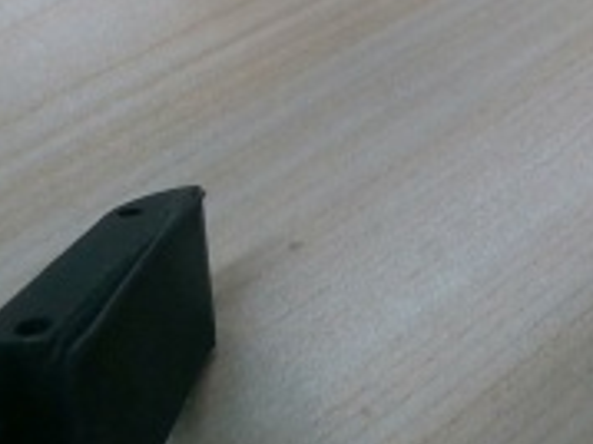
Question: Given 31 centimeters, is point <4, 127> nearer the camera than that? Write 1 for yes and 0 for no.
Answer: 1

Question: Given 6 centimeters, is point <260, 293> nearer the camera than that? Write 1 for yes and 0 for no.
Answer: 0

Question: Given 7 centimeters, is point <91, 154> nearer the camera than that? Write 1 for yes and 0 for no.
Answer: 0

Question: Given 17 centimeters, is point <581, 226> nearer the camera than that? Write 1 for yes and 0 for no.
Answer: 1

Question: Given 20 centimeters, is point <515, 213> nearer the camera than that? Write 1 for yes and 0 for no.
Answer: 1

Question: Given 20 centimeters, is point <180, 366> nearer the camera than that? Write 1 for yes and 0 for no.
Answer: 1

